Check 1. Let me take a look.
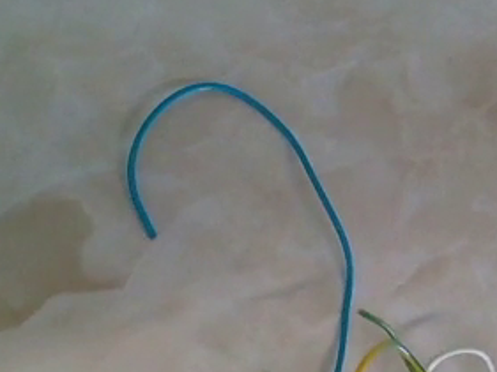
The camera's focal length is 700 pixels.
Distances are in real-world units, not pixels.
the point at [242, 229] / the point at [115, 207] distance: 1.4 in
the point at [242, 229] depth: 7.3 in
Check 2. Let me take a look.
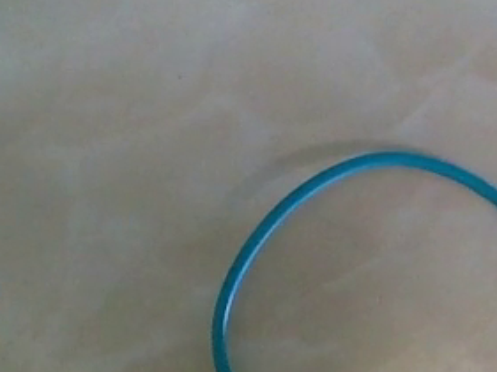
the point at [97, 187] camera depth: 3.7 in
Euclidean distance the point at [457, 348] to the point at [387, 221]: 0.8 in
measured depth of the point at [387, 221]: 3.8 in
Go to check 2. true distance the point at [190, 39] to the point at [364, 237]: 1.4 in
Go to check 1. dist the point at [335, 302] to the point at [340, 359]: 0.6 in
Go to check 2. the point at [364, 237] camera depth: 3.8 in
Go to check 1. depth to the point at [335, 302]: 7.6 in
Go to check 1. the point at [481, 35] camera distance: 9.0 in
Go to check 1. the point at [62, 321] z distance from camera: 6.5 in
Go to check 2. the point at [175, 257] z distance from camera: 3.7 in
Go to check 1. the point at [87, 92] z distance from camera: 6.9 in
